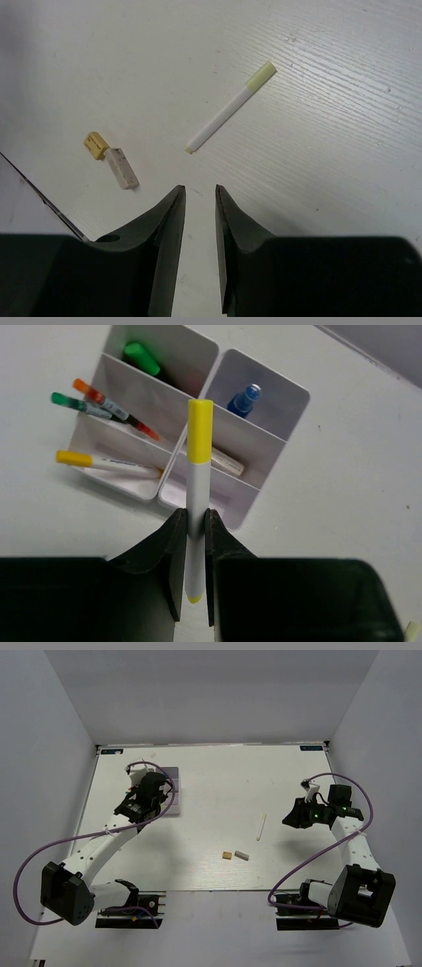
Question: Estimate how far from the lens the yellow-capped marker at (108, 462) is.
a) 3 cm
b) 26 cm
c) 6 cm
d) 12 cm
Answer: b) 26 cm

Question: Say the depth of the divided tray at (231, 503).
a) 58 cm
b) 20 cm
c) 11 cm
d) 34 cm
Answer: d) 34 cm

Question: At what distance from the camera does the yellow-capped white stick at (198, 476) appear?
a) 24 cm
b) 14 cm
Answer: b) 14 cm

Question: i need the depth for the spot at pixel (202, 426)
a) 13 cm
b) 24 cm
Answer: a) 13 cm

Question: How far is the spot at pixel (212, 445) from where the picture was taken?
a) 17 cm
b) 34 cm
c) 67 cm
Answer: b) 34 cm

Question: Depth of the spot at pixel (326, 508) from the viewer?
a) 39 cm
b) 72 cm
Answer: a) 39 cm

